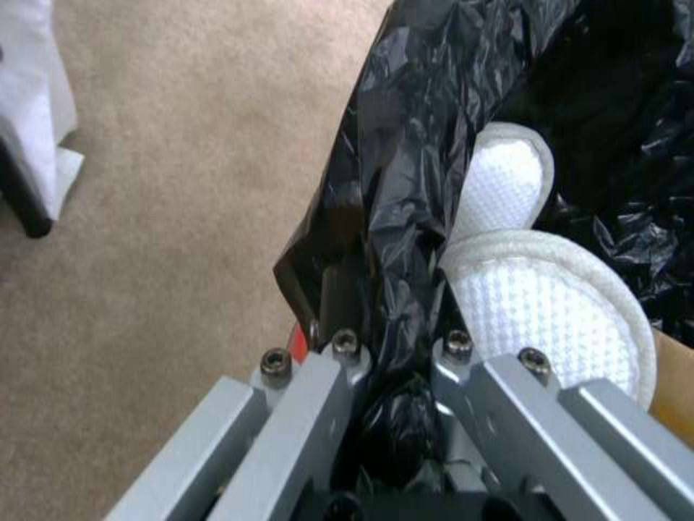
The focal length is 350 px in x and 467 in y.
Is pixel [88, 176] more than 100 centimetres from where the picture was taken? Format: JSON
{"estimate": false}
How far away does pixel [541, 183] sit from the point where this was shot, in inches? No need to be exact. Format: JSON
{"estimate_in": 7}
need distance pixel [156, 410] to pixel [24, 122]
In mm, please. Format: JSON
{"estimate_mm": 271}
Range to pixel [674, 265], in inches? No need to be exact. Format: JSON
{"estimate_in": 7}
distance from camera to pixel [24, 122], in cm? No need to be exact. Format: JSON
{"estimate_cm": 37}
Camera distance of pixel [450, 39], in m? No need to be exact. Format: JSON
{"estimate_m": 0.10}
